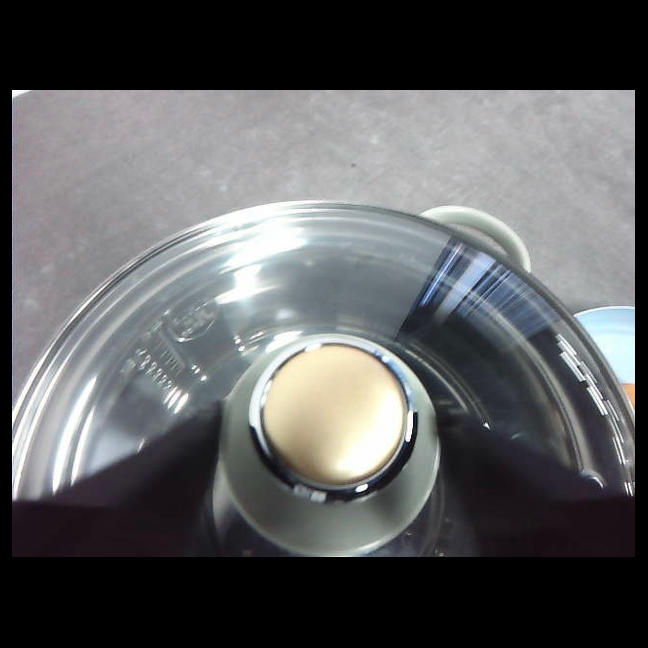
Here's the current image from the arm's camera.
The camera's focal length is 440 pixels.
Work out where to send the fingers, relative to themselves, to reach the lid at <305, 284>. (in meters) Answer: Left by 0.012 m, then up by 0.013 m, then forward by 0.096 m.
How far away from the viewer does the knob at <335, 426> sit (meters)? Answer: 0.120 m.
